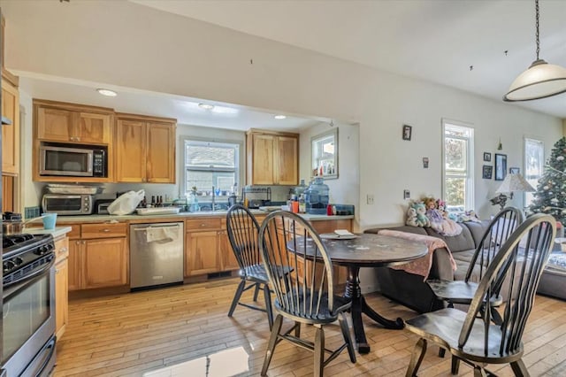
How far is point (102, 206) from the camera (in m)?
3.473
